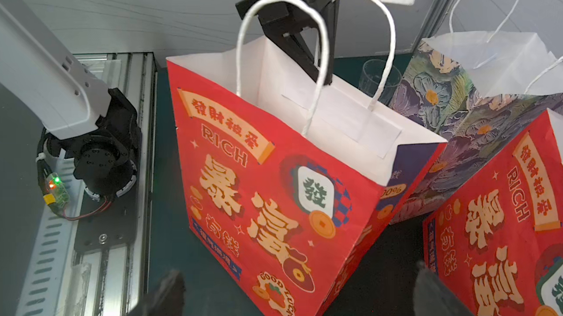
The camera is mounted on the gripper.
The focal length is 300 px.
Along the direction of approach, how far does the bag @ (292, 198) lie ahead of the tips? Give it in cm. 11.9 cm
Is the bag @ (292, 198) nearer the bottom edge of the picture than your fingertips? no
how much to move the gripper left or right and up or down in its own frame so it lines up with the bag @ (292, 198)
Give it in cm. left 0.4 cm, down 6.7 cm
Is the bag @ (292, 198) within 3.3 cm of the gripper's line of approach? no
